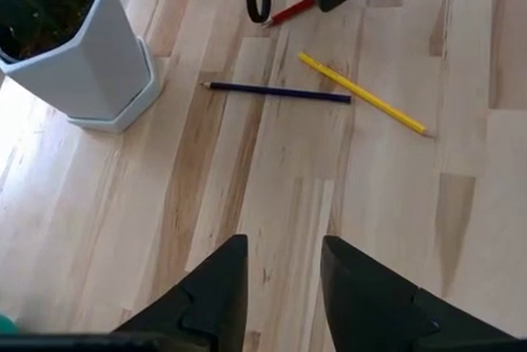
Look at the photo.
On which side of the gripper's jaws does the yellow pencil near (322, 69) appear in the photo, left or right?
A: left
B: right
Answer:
B
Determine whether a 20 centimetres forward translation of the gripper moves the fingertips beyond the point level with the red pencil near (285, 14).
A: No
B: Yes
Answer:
A
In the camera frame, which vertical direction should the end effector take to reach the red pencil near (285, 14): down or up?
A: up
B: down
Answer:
A
